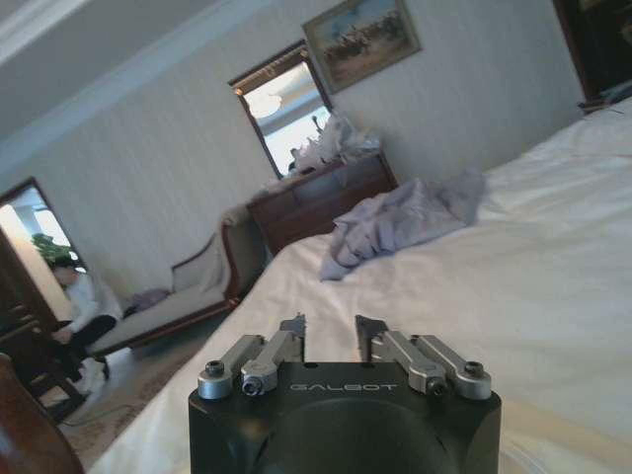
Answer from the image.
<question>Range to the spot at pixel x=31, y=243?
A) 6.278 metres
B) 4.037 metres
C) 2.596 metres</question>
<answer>B)</answer>
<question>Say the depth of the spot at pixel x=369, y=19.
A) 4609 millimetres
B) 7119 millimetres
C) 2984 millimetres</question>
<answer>C)</answer>
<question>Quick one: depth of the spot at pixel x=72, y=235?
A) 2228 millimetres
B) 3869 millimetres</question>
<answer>B)</answer>
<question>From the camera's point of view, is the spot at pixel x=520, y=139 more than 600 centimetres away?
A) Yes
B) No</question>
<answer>B)</answer>
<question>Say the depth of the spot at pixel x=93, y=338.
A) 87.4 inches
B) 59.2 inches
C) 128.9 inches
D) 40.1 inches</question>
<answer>C)</answer>
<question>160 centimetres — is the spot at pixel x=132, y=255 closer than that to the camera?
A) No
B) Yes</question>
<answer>A)</answer>
